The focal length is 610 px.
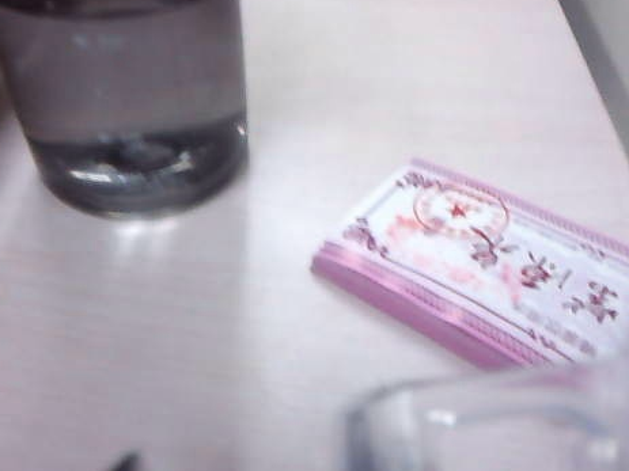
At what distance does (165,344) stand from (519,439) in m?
0.089

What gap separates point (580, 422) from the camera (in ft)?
0.428

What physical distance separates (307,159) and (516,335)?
9.7 centimetres

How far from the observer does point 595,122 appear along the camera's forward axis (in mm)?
238

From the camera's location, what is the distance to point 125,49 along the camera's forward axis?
0.525 feet

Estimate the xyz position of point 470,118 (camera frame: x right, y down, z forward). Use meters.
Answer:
(0.060, -0.045, 0.238)

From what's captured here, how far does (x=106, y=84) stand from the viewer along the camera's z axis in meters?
0.165

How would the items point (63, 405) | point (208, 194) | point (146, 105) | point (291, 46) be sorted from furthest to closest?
point (291, 46), point (208, 194), point (146, 105), point (63, 405)

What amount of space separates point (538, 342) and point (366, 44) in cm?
17.1

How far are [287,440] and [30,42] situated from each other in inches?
4.67

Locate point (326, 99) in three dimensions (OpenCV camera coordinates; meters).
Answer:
(0.005, -0.054, 0.245)

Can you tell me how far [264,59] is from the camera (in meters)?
0.266

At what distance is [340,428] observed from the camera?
146mm

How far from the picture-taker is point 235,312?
0.170m

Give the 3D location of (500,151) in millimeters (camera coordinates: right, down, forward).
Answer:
(68, -31, 224)

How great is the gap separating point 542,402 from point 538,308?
34 mm

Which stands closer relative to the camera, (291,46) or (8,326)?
(8,326)

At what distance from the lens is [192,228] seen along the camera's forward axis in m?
0.192

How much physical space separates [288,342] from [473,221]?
0.222 ft

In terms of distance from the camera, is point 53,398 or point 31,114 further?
point 31,114

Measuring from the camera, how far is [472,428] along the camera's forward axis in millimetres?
131

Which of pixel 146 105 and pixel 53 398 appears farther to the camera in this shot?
pixel 146 105

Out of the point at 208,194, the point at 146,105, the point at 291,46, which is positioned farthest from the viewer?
the point at 291,46
